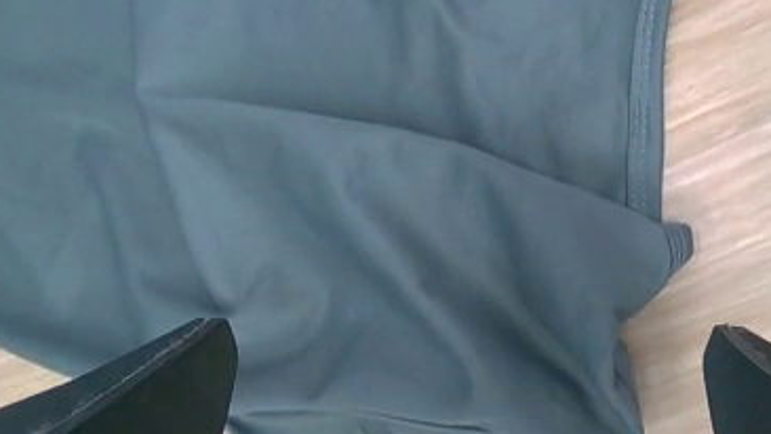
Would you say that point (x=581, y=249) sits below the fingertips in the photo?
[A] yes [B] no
[B] no
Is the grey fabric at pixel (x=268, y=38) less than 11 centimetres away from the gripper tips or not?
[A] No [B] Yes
[A] No
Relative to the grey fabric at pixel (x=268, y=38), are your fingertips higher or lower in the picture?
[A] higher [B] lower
[B] lower
